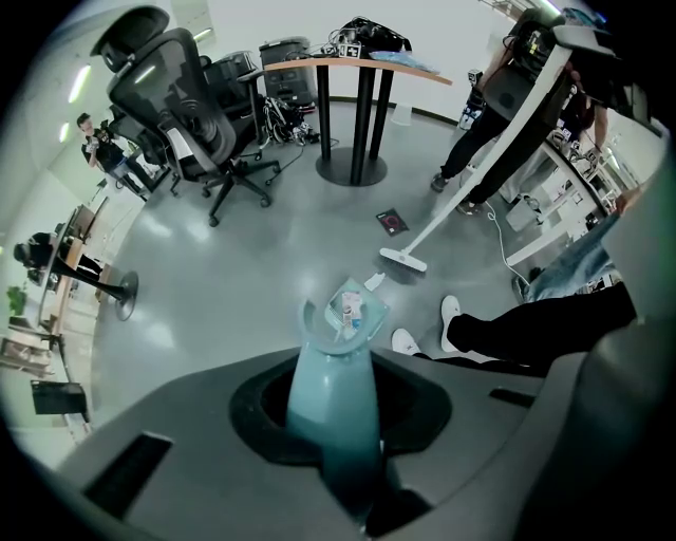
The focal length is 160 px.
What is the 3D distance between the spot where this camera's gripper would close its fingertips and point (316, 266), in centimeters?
76.2

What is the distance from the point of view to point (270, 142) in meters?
1.387

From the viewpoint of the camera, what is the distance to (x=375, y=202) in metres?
1.040

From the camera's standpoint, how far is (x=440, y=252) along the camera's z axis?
89.8 centimetres

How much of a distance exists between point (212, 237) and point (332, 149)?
4.180ft

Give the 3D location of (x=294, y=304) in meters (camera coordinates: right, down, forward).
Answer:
(-0.222, 0.180, 0.783)

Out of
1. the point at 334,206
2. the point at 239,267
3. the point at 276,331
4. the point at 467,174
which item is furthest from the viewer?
the point at 467,174

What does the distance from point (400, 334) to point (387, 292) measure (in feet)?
0.732

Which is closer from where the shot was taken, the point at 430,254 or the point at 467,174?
the point at 430,254

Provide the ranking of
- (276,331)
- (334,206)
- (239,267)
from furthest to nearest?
(334,206) > (239,267) > (276,331)

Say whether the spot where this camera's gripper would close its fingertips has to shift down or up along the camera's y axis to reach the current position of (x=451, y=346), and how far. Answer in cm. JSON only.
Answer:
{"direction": "down", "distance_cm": 34.0}

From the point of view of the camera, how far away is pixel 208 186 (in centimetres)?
100.0

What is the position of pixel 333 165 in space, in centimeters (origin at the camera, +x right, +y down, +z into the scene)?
(-3.9, -86.8, 119.1)

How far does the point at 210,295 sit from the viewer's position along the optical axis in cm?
79.2

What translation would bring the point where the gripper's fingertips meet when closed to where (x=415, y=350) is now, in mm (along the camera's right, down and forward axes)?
(340, 310, 520)

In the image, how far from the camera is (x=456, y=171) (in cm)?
88.5

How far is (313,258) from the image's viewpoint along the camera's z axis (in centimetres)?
87.8

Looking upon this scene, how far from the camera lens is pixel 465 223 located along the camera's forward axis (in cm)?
99.5

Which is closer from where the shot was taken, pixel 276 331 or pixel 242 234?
pixel 276 331

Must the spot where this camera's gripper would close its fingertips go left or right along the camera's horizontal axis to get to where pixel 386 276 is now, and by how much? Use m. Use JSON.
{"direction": "right", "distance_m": 0.251}

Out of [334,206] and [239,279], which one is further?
[334,206]

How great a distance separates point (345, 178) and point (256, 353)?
1.290m

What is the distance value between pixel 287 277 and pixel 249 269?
0.242 metres

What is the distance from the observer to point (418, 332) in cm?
72.8

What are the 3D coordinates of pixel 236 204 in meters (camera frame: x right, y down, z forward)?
(-0.775, -0.496, 1.048)

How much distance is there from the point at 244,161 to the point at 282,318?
56.89 inches

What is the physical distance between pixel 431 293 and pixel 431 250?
0.890 ft
